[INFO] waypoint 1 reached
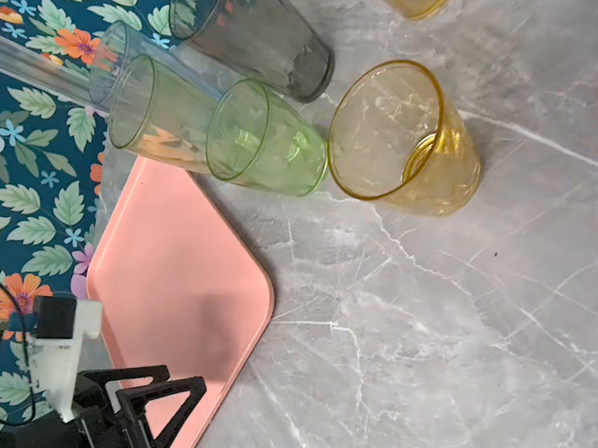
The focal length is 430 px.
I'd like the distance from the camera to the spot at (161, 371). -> Estimated at 44.8cm.
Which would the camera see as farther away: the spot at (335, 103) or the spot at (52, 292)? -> The spot at (52, 292) sits farther back.
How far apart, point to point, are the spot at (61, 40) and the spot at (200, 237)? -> 44.2cm or so.
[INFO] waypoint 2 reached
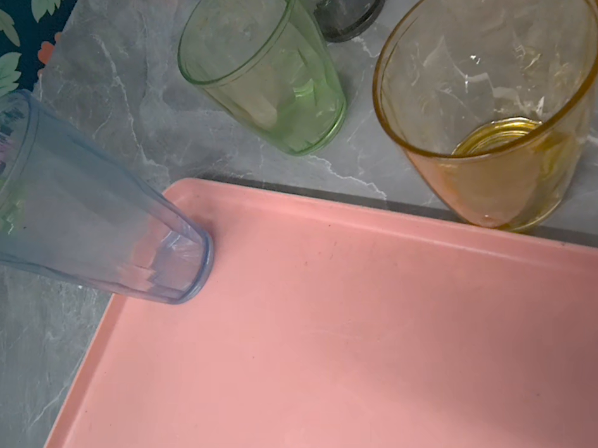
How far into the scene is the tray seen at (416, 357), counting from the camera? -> Depth: 21.4cm.
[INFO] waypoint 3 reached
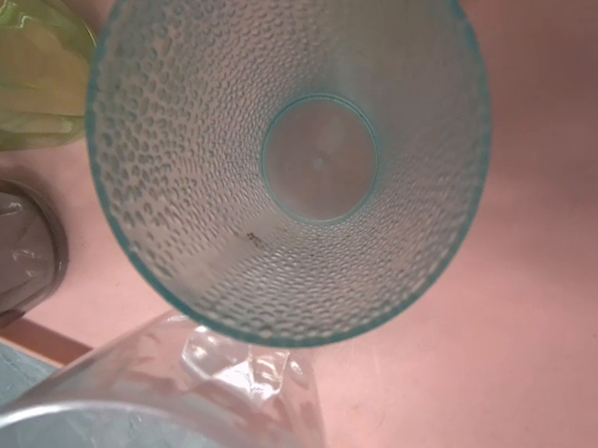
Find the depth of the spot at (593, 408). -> About 19.6cm from the camera.
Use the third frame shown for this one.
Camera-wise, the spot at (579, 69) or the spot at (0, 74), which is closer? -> The spot at (0, 74) is nearer the lens.
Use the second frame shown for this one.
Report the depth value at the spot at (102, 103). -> Depth: 51.5cm.
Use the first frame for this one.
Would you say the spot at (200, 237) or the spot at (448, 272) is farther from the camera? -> Probably the spot at (200, 237).
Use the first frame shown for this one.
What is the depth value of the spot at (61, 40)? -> Depth: 74.5cm.
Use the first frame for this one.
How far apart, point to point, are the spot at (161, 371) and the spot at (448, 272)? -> roughly 31.2cm
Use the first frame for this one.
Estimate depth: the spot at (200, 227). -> Roughly 54.7cm from the viewpoint.
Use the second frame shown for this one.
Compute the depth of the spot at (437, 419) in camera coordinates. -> The camera is 19.6cm from the spot at (437, 419).
